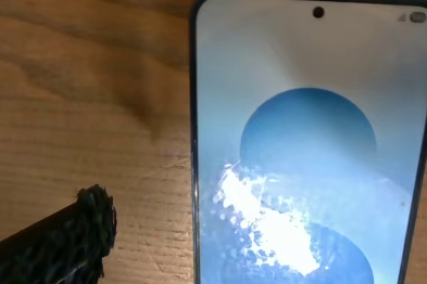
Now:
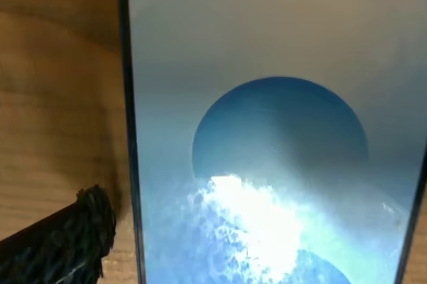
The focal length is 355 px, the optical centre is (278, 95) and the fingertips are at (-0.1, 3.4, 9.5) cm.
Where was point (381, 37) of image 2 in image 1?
[383, 57]
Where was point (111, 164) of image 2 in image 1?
[174, 159]
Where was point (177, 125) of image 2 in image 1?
[228, 125]
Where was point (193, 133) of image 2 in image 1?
[241, 132]
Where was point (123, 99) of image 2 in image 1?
[188, 106]
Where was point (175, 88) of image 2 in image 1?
[228, 98]
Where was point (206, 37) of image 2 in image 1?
[252, 59]
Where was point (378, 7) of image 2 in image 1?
[379, 35]
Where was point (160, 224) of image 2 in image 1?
[213, 206]
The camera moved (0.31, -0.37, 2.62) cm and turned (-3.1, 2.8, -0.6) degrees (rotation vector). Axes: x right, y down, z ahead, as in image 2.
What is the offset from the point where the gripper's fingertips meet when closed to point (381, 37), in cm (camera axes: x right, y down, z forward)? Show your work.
Same point in image 1: (383, 57)
Lens distortion: small
Without the rotation = (383, 57) rotated by (3.1, -2.8, 0.6) degrees = (366, 39)
Shift in x = 366 - 381 = -15 px
Pixels from centre = 366 - 278 = 88 px
Depth = (focal length · move right - pixels from centre · move ahead) / shift = (355 · 0.31 - 88 · 2.62) / (-15) = (110.05 - 230.56) / (-15) = -120.51 / (-15) = 8.0 cm
Right of the camera = (x - centre x) · depth / focal length = (381 - 278) · 8.0 / 355 = 2.3 cm
Down from the camera = (y - centre y) · depth / focal length = (37 - 95) · 8.0 / 355 = -1.3 cm
From the fingertips = (right, down, depth) - fingertips = (2.3, -1.3, 8.0) - (-0.1, 3.4, 9.5) = (2.4, -4.7, -1.5) cm
Between the fingers? no
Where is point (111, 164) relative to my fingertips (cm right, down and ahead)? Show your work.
Same point in image 1: (174, 159)
Lens distortion: small
Without the rotation = (174, 159) rotated by (3.1, -2.8, 0.6) degrees = (155, 139)
Shift in x = 155 - 111 = 44 px
Pixels from centre = 155 - 278 = -123 px
Depth = (focal length · move right - pixels from centre · move ahead) / shift = (355 · 0.31 - (-123) · 2.62) / 44 = (110.05 - (-322.26)) / 44 = 432.31 / 44 = 9.8 cm
Right of the camera = (x - centre x) · depth / focal length = (111 - 278) · 9.8 / 355 = -4.6 cm
Down from the camera = (y - centre y) · depth / focal length = (164 - 95) · 9.8 / 355 = 1.9 cm
From the fingertips = (right, down, depth) - fingertips = (-4.6, 1.9, 9.8) - (-0.1, 3.4, 9.5) = (-4.5, -1.5, 0.3) cm
Between the fingers? maybe
